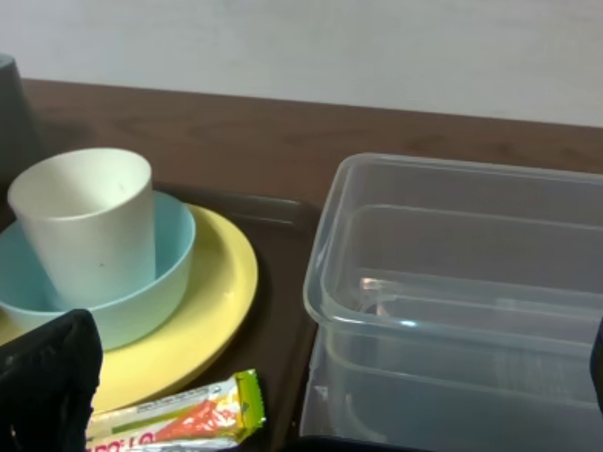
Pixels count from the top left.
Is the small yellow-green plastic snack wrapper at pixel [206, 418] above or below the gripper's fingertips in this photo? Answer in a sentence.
The small yellow-green plastic snack wrapper at pixel [206, 418] appears below the gripper's fingertips in the photo.
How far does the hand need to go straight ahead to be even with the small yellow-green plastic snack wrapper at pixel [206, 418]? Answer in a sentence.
Measured along the approach axis, the fingertips are short of the small yellow-green plastic snack wrapper at pixel [206, 418] by 9.7 centimeters.
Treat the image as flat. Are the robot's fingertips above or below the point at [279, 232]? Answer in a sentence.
The robot's fingertips appear below the point at [279, 232] in the image.
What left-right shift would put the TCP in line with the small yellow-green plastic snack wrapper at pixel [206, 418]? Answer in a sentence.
Centering the tool tip on the small yellow-green plastic snack wrapper at pixel [206, 418] calls for a sideways translation of 6.5 centimeters left.
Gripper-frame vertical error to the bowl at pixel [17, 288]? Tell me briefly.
Shift 10.7 centimeters down.
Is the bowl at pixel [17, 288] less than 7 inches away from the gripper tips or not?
no
